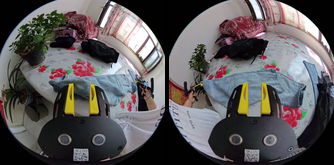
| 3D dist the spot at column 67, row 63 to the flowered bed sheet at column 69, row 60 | 52 mm |
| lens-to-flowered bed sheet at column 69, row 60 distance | 414 mm |
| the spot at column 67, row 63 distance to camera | 392 mm |
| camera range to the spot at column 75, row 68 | 390 mm |
